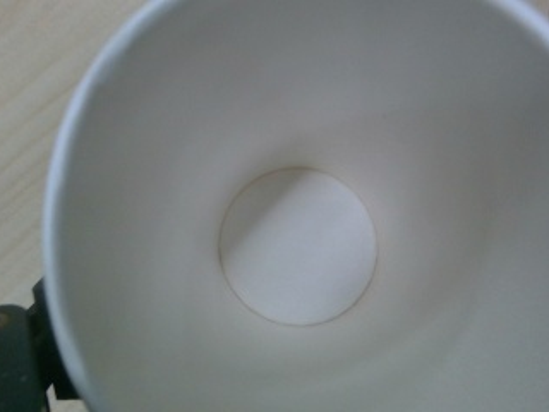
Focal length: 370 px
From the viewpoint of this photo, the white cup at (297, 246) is 14 cm away.
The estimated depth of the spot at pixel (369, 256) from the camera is 13 cm.
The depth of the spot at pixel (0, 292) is 14 cm.
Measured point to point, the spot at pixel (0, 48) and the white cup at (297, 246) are 15 cm apart.
